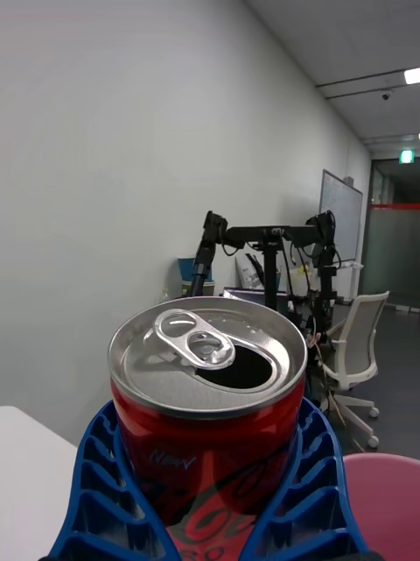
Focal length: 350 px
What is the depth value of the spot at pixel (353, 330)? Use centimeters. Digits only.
208.8
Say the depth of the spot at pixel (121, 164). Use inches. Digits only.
64.5
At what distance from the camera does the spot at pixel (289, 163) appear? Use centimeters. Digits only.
324.8
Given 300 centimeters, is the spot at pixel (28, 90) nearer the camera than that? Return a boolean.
true
